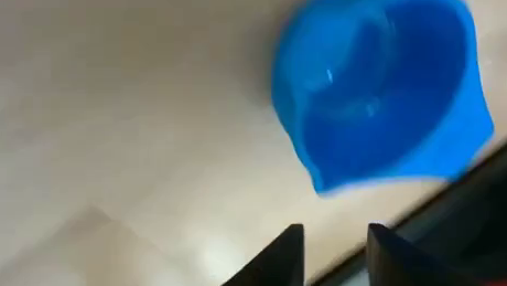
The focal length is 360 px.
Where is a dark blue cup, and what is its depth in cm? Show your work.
Position in the image: (379, 83)
Opposite edges: (271, 96), (478, 68)
Span in pixels = √((478 − 271)² + (96 − 68)²) = 209 px
Physical span ≈ 7.1 cm
Distance = focal length × physical span / span in pixels = 360 × 7.1 / 209 = 12.2 cm
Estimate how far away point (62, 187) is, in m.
0.112
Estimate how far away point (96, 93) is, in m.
0.100
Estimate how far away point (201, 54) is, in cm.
10.7
